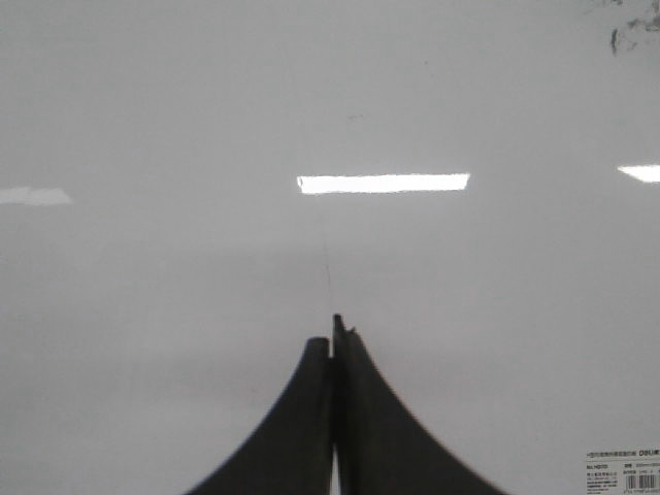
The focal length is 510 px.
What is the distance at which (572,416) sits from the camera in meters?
0.312

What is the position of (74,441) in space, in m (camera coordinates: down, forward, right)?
(0.131, 0.325, -0.160)

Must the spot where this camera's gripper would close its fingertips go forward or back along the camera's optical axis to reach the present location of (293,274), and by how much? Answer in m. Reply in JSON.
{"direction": "forward", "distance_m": 0.200}

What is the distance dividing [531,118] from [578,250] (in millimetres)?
85

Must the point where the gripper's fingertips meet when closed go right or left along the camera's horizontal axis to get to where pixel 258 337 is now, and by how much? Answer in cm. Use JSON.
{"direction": "left", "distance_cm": 4.6}

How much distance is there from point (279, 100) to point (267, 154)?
1.34 inches

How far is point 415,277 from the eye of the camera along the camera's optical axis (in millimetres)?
313

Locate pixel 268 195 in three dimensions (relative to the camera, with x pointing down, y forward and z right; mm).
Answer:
(-25, 316, -36)

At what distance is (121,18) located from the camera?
1.044 ft

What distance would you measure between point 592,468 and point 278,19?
13.27 inches

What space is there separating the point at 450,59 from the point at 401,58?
2.9cm

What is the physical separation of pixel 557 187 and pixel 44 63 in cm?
32.6

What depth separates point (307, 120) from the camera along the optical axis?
315mm

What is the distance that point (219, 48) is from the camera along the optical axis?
0.316 m

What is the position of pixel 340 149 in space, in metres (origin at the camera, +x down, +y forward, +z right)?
(-0.054, 0.314, 0.009)

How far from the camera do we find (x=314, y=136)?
31.5cm

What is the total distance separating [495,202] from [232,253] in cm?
16.5

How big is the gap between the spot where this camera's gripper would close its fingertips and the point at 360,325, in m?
0.201

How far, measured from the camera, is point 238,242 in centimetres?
31.7

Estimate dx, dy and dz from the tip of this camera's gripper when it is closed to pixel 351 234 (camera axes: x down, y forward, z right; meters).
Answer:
(-0.033, 0.198, 0.012)

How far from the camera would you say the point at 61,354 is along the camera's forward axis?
0.324 metres

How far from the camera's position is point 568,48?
309mm
